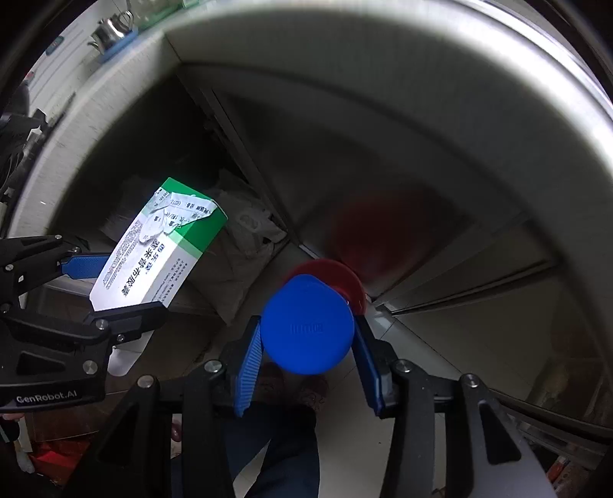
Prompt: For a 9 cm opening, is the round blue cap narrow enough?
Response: Yes.

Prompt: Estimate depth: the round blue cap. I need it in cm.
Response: The round blue cap lies at roughly 9.8 cm from the camera.

